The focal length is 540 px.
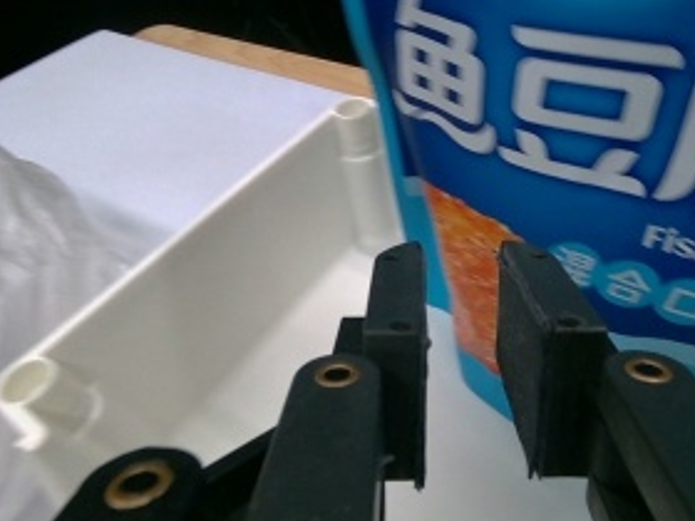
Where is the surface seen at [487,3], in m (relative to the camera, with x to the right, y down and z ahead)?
(0.034, -0.062, 0.125)

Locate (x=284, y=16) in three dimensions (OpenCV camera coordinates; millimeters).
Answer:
(-168, -670, 1491)

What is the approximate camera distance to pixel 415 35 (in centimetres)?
14.7

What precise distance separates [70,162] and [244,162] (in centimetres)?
14.0

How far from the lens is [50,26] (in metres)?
1.20

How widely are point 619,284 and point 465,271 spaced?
55mm

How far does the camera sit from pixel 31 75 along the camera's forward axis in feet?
1.81

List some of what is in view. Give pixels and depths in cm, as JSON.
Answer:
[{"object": "pouch", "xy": [683, 137], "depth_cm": 11.3}]

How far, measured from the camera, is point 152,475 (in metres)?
0.06

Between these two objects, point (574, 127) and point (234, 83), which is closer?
point (574, 127)

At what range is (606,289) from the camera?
143 millimetres

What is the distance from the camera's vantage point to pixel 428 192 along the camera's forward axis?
179 millimetres

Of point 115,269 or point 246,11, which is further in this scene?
point 246,11

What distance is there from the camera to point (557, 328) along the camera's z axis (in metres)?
0.07

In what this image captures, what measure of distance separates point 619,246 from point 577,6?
61 millimetres

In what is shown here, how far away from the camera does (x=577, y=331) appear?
0.07 meters

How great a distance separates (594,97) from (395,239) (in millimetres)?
190

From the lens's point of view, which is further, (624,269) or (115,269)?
(115,269)
